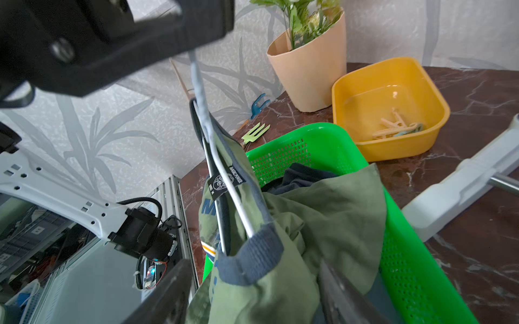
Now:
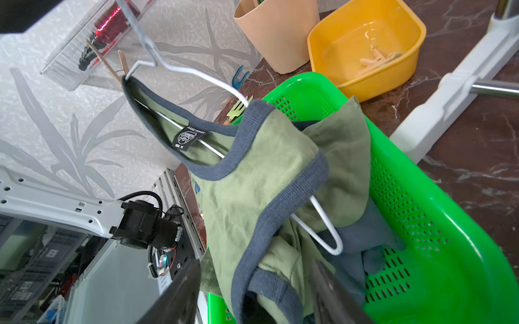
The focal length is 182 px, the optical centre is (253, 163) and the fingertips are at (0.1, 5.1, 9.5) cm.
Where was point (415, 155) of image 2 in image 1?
[426, 234]
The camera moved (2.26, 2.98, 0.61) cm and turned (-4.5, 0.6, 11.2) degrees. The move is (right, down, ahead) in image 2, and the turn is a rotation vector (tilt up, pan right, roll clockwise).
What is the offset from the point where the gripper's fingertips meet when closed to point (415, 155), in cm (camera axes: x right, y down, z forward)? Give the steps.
Match in image 1: (426, 234)
Lens distortion: small, but non-square pixels can throw off triangulation
Estimated depth ≈ 23.6 cm
Right of the camera ≈ 21.1 cm
Down from the camera ≈ -0.9 cm
From the fingertips = (right, down, depth) - fingertips = (21.1, -0.9, 23.6) - (0.1, 5.1, 9.5) = (21.0, -6.0, 14.1) cm
If I closed now, would that point be between the fingertips? no
